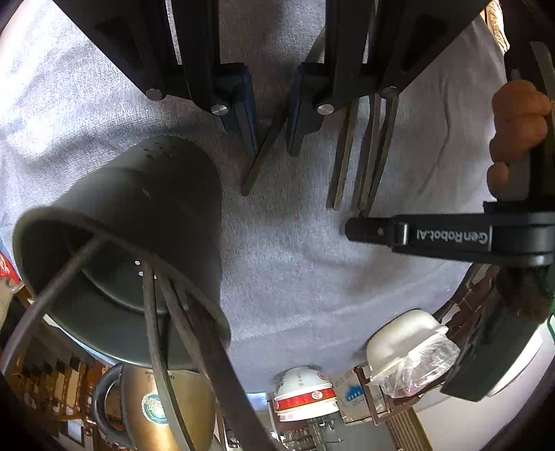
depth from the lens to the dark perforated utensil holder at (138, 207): 1.7 inches
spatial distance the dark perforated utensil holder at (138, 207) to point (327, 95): 2.8 inches
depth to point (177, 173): 2.9 inches
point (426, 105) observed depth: 5.1 inches
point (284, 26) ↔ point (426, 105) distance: 5.1 inches
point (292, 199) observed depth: 5.9 inches
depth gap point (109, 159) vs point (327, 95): 1.6 inches
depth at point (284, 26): 3.7 inches
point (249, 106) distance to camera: 3.2 inches
